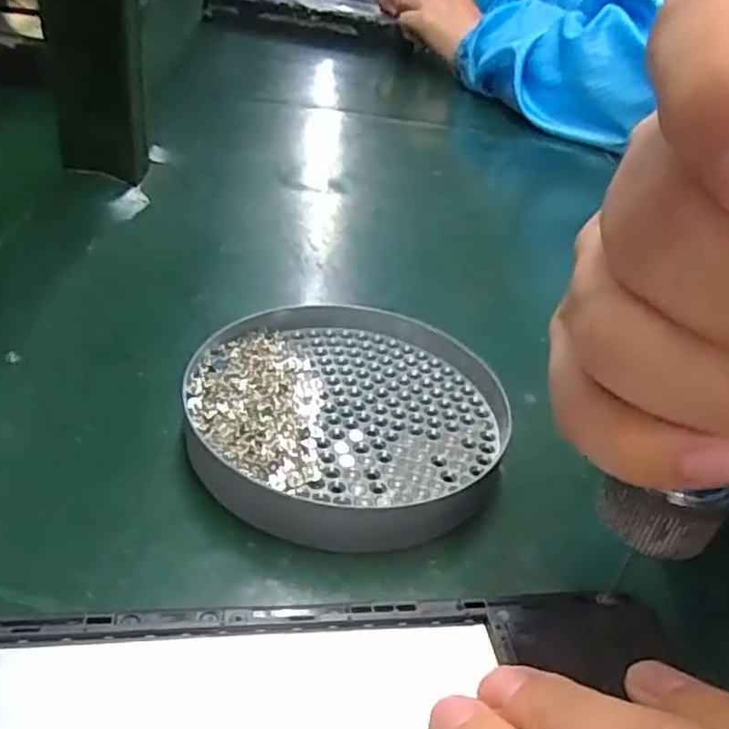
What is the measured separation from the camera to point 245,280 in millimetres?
343

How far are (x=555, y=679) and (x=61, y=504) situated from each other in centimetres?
15.3

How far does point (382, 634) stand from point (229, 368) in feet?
0.400

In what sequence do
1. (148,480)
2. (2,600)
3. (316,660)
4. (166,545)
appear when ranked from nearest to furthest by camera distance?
(316,660), (2,600), (166,545), (148,480)

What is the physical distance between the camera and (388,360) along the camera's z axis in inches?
11.06

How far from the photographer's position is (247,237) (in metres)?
0.378

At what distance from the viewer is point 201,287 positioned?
0.330m

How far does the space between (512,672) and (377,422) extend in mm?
115

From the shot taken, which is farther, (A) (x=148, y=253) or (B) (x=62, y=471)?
(A) (x=148, y=253)

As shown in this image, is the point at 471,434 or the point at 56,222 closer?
the point at 471,434

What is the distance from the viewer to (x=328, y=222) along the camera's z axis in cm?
40.8

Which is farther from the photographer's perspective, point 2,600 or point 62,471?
point 62,471

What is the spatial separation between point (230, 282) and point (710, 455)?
0.257 metres

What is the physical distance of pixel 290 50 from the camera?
2.454 ft

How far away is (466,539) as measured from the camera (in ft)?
0.731

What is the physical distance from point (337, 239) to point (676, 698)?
0.969 feet

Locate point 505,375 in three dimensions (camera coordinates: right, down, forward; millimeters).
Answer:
(61, 6, 306)

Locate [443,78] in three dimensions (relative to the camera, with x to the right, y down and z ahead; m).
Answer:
(0.081, -0.292, 0.747)

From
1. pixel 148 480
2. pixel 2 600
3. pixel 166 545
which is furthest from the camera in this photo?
pixel 148 480

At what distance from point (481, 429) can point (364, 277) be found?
0.452 ft

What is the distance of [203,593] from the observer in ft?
0.629

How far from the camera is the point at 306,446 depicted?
0.230 m

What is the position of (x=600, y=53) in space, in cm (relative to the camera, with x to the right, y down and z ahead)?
(18.9, -24.8, 58.9)
